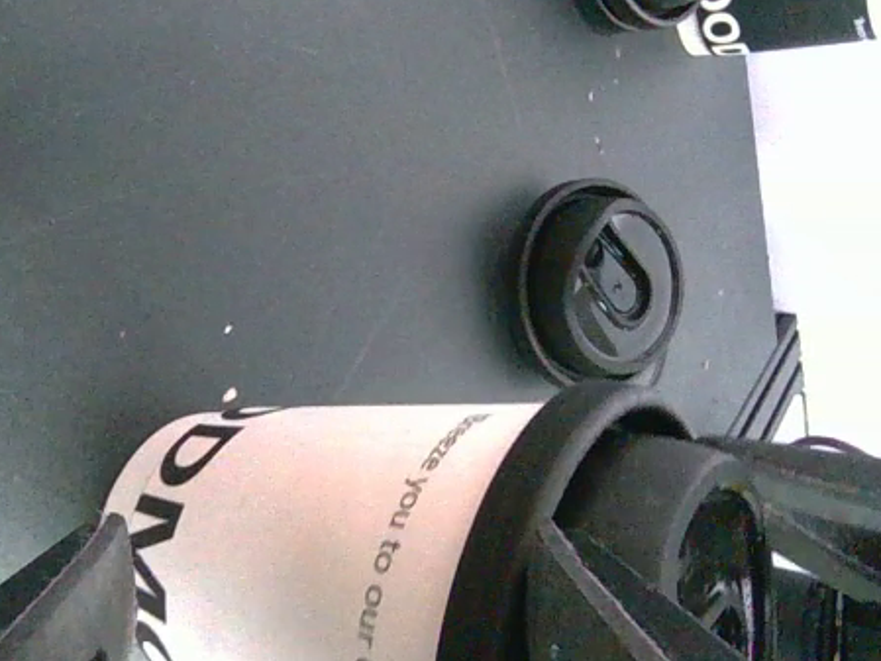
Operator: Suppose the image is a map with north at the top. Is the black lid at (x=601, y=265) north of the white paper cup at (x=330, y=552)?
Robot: yes
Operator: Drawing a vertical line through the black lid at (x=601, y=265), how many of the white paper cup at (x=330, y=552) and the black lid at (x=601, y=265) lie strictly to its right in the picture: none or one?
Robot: none
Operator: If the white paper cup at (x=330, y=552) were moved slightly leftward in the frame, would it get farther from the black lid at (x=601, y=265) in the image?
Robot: yes
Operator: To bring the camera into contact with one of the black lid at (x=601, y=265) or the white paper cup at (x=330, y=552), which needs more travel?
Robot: the black lid
